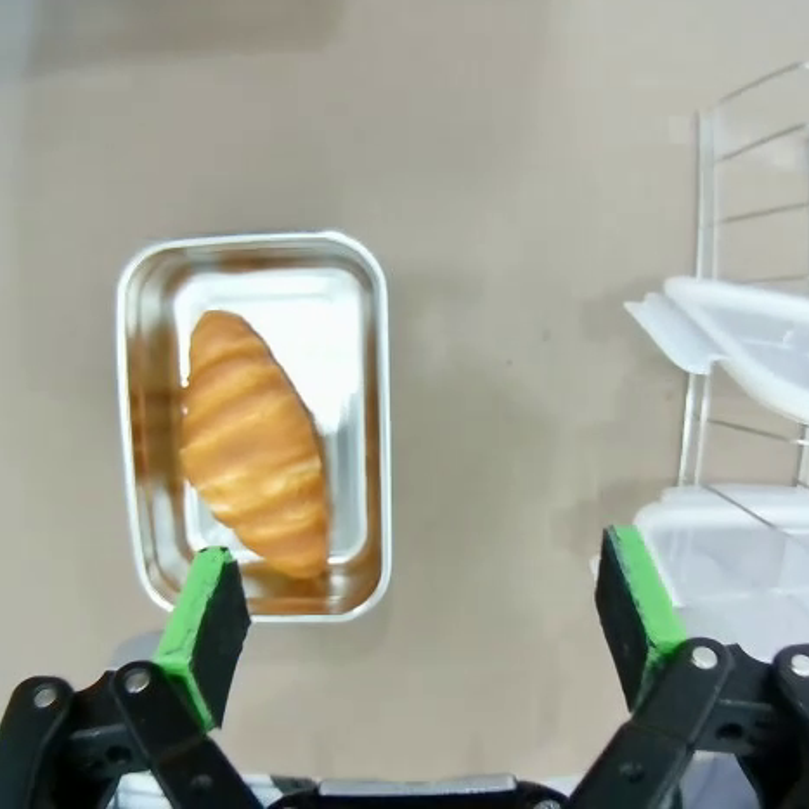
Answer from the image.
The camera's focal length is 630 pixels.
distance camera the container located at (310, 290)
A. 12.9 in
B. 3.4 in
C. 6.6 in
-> A
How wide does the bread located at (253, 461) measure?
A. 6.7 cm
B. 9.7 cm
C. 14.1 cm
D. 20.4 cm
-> A
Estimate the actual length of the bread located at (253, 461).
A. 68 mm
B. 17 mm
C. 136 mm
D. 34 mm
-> C
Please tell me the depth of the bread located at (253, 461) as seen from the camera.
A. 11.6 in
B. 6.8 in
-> A
